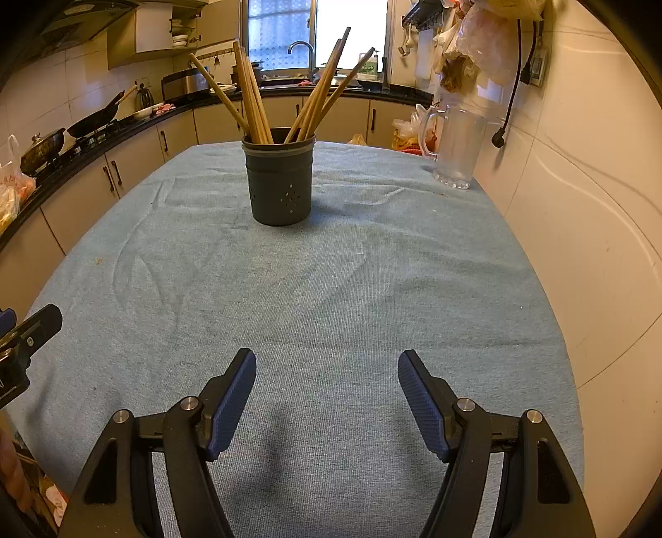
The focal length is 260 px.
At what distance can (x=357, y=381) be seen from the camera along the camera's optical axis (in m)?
0.169

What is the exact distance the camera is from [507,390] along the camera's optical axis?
15.7 centimetres

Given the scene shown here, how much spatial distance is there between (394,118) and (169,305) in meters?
1.420

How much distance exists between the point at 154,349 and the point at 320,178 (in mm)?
331

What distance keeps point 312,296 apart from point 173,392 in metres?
0.140

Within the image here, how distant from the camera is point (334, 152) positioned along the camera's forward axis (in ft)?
1.531

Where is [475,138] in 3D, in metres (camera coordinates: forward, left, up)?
(0.331, -0.260, 0.255)

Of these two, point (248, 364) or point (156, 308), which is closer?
point (248, 364)

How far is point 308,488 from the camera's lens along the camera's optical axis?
11.7 centimetres

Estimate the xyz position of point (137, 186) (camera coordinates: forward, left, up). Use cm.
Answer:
(38.3, 38.7, 20.2)

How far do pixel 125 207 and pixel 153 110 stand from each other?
1315 millimetres

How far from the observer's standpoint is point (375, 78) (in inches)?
53.02

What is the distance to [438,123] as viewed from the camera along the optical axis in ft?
3.107

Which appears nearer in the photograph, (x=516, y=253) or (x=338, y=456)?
(x=338, y=456)

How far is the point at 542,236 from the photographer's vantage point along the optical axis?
362 mm

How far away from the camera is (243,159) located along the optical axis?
0.437 metres

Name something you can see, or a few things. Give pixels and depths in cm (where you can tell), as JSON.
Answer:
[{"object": "dark grey utensil holder", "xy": [280, 182], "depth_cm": 24.5}, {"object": "blue cloth-covered table", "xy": [331, 298], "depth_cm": 21.8}, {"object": "clear glass pitcher", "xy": [455, 145]}]
